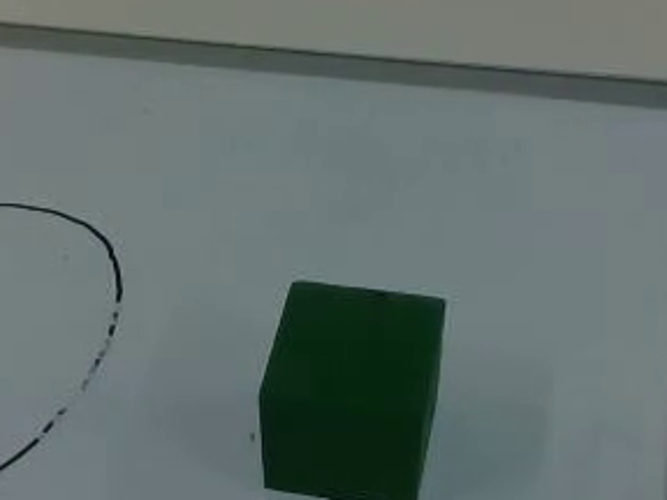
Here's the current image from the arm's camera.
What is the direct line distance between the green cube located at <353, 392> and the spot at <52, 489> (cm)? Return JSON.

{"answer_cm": 11.0}

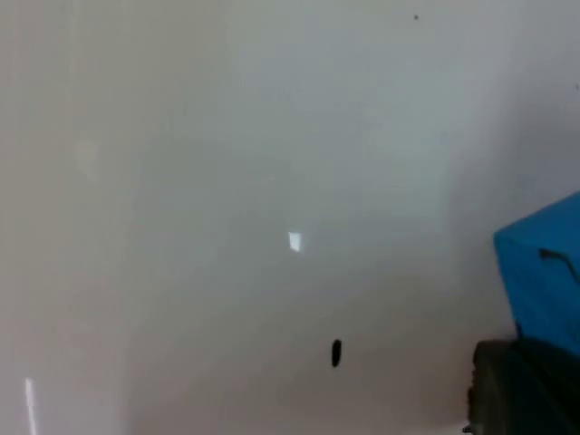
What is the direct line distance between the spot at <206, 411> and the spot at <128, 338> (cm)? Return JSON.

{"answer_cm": 2.2}

